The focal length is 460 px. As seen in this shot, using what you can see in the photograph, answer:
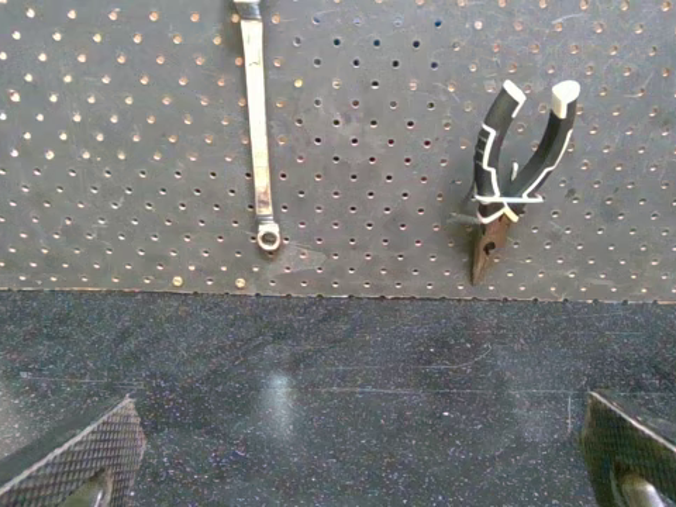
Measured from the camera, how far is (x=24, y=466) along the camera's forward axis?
0.233ft

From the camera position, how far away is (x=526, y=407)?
0.933 feet

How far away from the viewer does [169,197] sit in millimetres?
349

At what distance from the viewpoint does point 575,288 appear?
0.37 m

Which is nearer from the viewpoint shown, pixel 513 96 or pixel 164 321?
pixel 513 96

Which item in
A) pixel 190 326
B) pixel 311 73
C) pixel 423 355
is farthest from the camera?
pixel 190 326

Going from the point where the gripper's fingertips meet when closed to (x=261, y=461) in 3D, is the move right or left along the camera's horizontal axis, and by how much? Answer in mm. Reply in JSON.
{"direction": "left", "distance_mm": 45}

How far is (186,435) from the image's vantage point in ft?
0.88

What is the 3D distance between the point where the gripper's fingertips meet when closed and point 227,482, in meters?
0.18

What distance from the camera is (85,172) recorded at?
1.121 ft

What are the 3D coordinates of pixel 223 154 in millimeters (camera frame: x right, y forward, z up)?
(-82, 332, 72)

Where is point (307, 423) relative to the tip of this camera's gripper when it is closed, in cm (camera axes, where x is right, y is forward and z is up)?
(-2.1, 17.9, -6.7)

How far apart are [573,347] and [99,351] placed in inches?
13.61

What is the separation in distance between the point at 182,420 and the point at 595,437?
246mm

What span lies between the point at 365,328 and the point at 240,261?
0.12 meters

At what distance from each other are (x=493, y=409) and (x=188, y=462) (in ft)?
0.60

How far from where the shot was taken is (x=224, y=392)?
0.30 meters

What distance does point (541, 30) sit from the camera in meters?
0.29

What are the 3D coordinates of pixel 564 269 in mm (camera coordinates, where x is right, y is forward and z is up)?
(185, 366, -13)

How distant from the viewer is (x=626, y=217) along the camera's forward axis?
0.34m

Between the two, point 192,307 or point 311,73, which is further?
point 192,307

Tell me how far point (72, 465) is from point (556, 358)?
0.32m

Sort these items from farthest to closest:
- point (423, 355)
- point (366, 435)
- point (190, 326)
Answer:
point (190, 326) → point (423, 355) → point (366, 435)

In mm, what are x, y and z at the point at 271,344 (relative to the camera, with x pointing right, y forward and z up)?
(-49, 336, -67)

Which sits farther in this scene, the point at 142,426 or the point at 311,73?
the point at 311,73

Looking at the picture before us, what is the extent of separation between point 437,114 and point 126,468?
0.28 metres

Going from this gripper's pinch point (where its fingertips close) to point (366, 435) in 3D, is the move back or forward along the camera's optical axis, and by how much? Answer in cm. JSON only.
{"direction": "forward", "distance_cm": 17.1}
